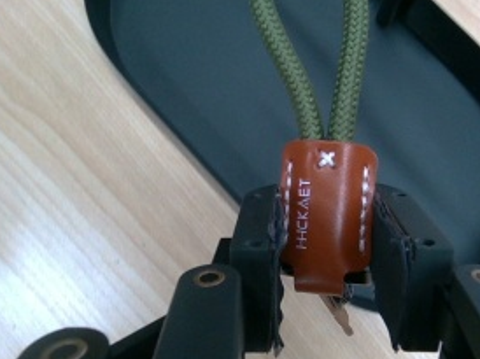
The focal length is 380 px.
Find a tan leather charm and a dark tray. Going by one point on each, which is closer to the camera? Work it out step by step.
Tan leather charm: pixel (330, 168), depth ≈ 9.2 cm
Dark tray: pixel (449, 125), depth ≈ 23.0 cm
Depths: 9.2 < 23.0
Closer to the camera: tan leather charm
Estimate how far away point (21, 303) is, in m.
0.225
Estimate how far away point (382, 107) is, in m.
0.232
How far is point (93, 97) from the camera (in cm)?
23.5
